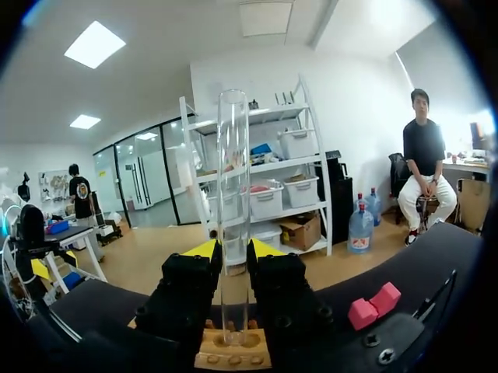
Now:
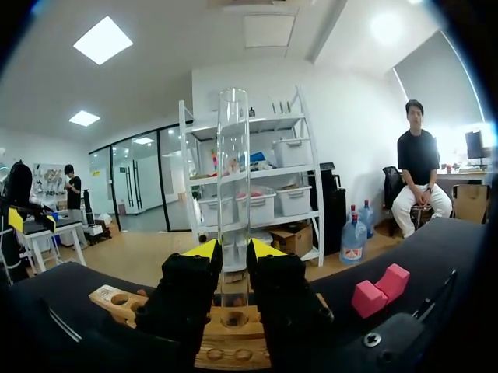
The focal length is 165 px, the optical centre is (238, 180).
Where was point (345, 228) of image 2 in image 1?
[353, 218]
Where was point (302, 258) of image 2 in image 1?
[311, 248]
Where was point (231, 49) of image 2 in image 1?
[228, 39]
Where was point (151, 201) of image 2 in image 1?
[159, 196]
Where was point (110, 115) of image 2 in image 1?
[110, 115]
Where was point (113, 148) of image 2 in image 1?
[117, 146]
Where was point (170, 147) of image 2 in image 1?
[174, 140]
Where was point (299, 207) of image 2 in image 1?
[307, 199]
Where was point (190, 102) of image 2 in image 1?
[190, 94]
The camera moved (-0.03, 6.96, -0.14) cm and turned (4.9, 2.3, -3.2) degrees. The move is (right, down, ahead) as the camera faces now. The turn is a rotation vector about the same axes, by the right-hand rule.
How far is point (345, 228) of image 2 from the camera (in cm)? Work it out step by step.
Same point in image 1: (353, 218)
Lens distortion: too large to triangulate
Estimated depth ≈ 126.8 cm
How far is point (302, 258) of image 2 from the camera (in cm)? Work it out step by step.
Same point in image 1: (311, 248)
Lens distortion: too large to triangulate
Estimated depth ≈ 131.4 cm
